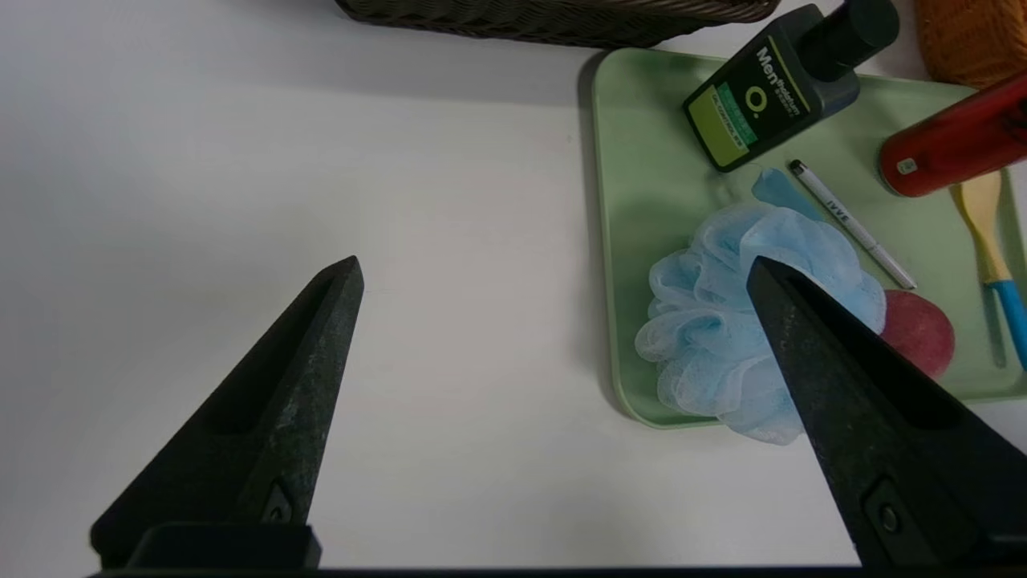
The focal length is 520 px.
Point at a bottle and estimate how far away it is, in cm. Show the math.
Position in the image: (968, 141)
Edge pixels: (946, 108), (976, 176)
Size in pixels = √((976 - 946)² + (176 - 108)²) = 74 px
Real size ≈ 5.3 cm
Depth = focal length · real size / size in pixels = 520 · 5.3 / 74 = 37.2 cm
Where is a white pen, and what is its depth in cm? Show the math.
Position in the image: (797, 167)
Edge pixels: (792, 161), (912, 289)
Size in pixels = √((912 - 792)² + (289 - 161)²) = 175 px
Real size ≈ 13.9 cm
Depth = focal length · real size / size in pixels = 520 · 13.9 / 175 = 41.3 cm
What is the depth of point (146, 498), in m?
0.064
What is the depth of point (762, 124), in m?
0.328
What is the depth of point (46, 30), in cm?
30.2
